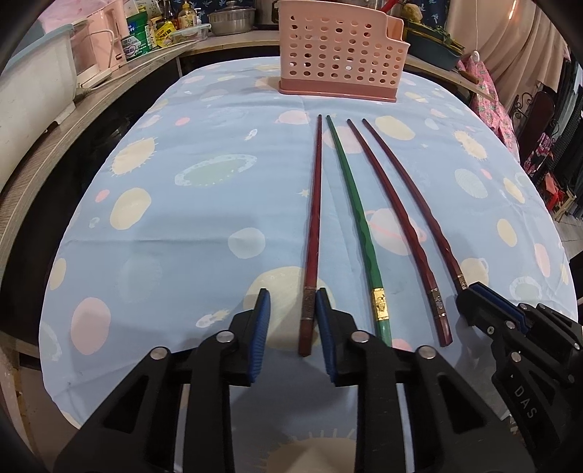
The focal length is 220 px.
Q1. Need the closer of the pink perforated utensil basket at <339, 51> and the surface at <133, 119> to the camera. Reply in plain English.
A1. That would be the pink perforated utensil basket at <339, 51>.

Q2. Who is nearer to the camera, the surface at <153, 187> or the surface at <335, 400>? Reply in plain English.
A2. The surface at <335, 400> is closer.

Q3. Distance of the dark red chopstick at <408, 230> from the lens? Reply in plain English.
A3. 0.151 m from the camera.

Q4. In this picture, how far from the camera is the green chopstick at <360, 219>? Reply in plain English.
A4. Somewhere near 0.155 m.

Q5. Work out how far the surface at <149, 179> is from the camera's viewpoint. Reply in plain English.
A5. Approximately 0.179 m.

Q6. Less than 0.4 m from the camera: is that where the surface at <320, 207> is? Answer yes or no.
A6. yes

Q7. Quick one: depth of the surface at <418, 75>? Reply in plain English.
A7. The surface at <418, 75> sits about 0.497 m away.

